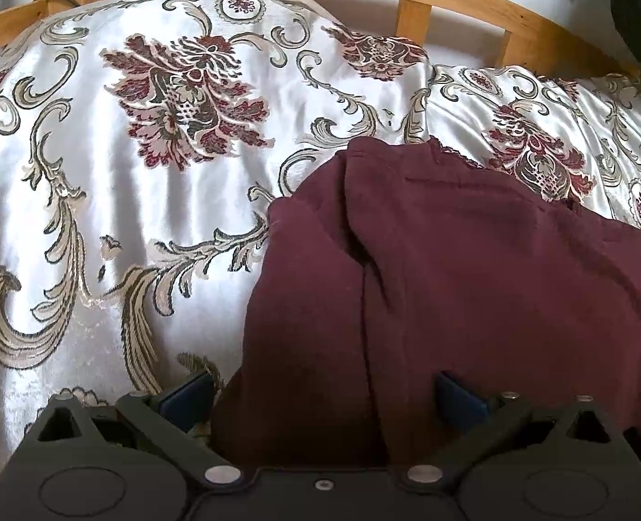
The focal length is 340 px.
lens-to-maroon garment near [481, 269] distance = 0.197 metres
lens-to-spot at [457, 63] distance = 0.485 metres
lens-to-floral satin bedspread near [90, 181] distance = 0.168 metres
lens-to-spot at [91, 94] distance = 0.192 metres
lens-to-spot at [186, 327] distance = 0.155 metres
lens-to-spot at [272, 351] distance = 0.139 metres
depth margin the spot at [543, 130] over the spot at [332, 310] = 0.182 metres
